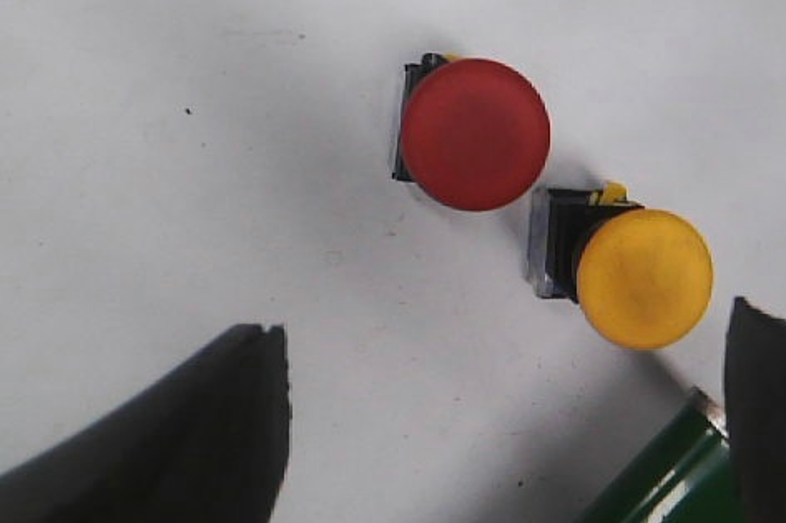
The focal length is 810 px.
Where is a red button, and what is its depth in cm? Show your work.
Location: (477, 122)
Endpoints: (475, 58), (475, 210)
Size in the image = 210 - 58 = 152 px
Real size ≈ 3.8 cm
Distance = focal length * real size / size in the image = 810 * 3.8 / 152 = 20.2 cm
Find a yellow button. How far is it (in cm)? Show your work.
Location: (643, 279)
Endpoints: (644, 210), (644, 349)
Size in the image = 349 - 210 = 139 px
Real size ≈ 3.8 cm
Distance = focal length * real size / size in the image = 810 * 3.8 / 139 = 22.1 cm
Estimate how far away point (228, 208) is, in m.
0.26
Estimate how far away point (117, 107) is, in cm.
25.2
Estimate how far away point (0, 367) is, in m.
0.25
